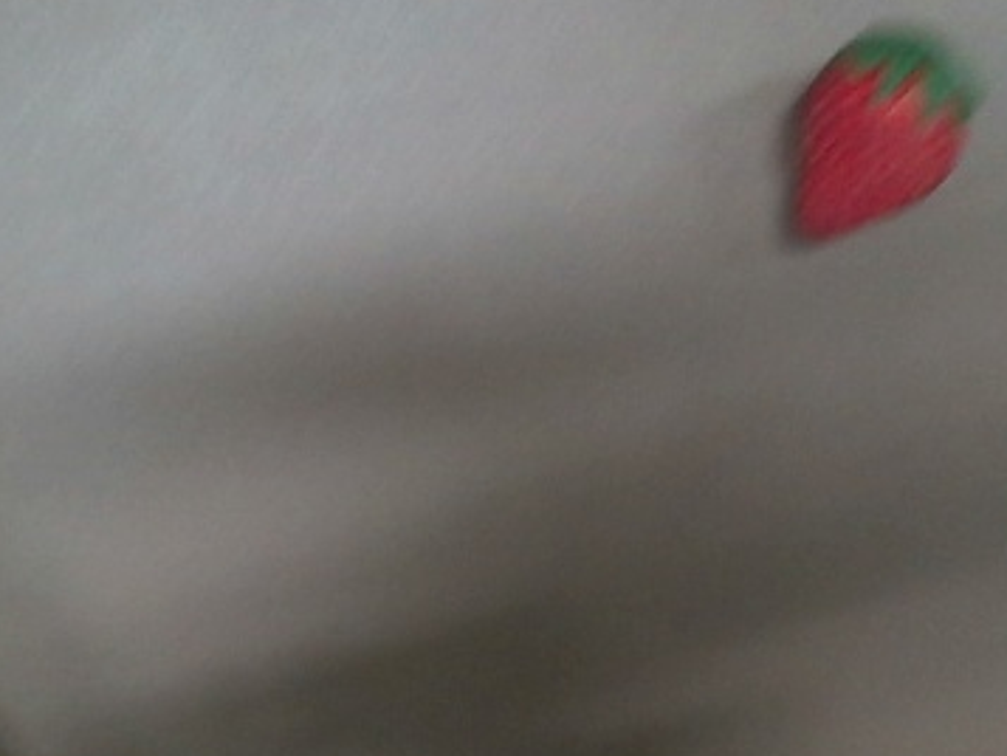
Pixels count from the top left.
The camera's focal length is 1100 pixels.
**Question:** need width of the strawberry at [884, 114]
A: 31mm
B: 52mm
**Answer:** A

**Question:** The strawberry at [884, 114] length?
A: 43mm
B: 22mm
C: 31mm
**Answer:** A

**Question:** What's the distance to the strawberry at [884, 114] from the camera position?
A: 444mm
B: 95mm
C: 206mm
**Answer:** C

